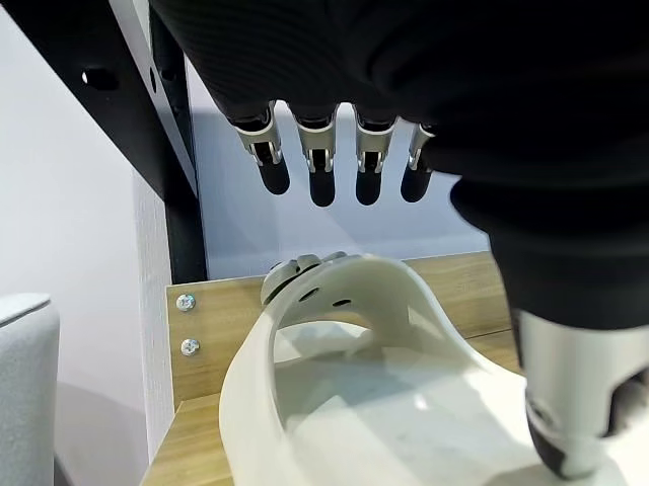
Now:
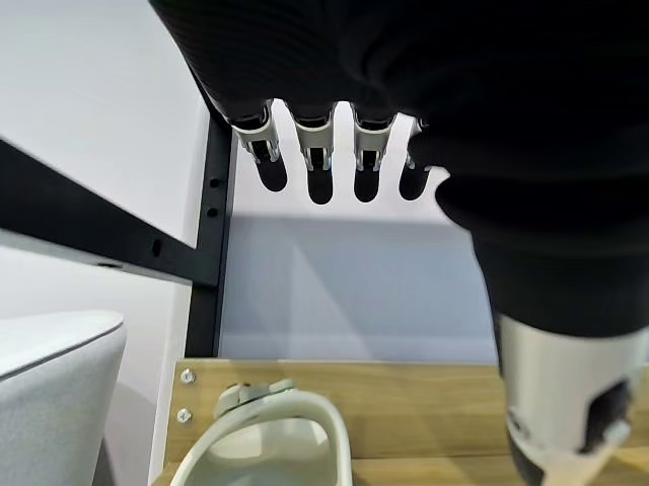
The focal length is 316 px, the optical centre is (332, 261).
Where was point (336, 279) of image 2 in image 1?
hidden
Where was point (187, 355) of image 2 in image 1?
[176, 283]
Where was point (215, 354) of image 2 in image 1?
[209, 278]
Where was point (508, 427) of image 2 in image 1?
on the gripper
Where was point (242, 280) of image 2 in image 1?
[219, 197]
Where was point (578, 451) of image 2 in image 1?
on the gripper
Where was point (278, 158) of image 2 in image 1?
on the gripper
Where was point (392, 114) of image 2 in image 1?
on the gripper
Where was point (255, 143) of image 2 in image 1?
on the gripper
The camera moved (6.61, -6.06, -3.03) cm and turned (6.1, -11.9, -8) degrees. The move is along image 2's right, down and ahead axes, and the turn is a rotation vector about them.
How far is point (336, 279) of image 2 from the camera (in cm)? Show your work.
Same point in image 1: hidden, so can't triangulate
Estimated depth ≈ 35.7 cm
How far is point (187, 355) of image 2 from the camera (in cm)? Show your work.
Same point in image 1: (176, 283)
Lens distortion: small
Without the rotation = (176, 283) rotated by (-6.1, 11.9, 8) degrees = (246, 298)
Parallax in x = 246 - 187 = 59 px
Pixels from centre = 246 - 332 = -86 px
Depth = (focal length × move right - pixels from centre × move ahead) / parallax = (316 × 6.61 - (-86) × (-3.03)) / 59 = (2088.76 - 260.58) / 59 = 1828.18 / 59 = 31.0 cm
